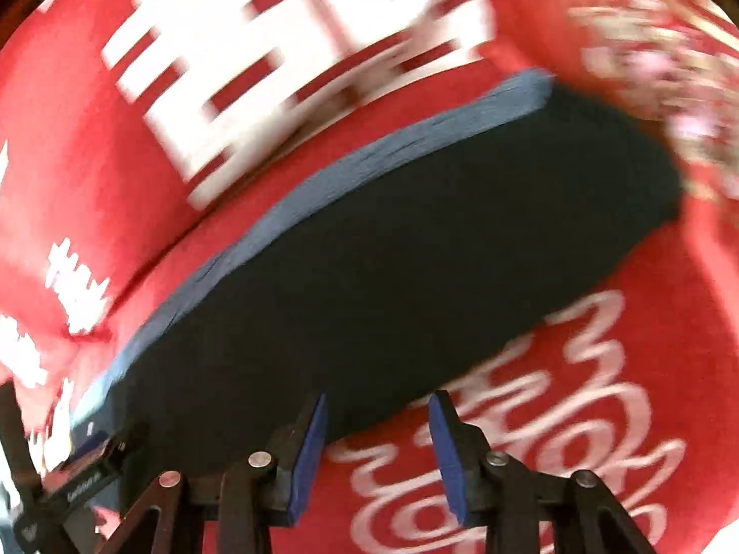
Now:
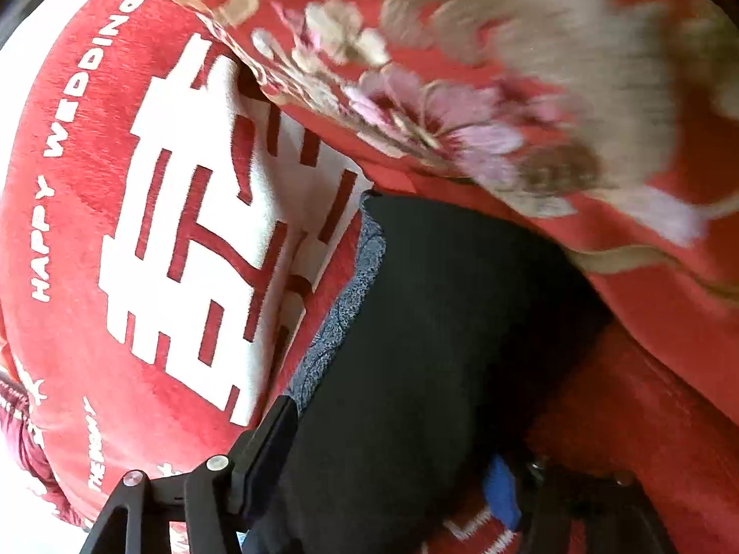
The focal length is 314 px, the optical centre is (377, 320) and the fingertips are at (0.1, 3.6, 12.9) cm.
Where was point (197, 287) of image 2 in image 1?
[267, 32]
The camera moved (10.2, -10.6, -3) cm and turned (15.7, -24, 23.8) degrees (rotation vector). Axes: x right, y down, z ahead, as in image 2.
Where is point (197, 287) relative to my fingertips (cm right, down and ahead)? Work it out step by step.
Same point in image 1: (267, 32)
Lens distortion: too large to triangulate
Depth by eye ≈ 28.4 cm
Right of the camera ≈ -18.6 cm
Down from the camera ≈ -3.5 cm
From the fingertips = (right, down, depth) - fingertips = (-18.6, -3.5, 28.4) - (0.1, 3.6, 12.9) = (-18.7, -7.1, 15.5) cm
Is that point where the fingertips would close? no
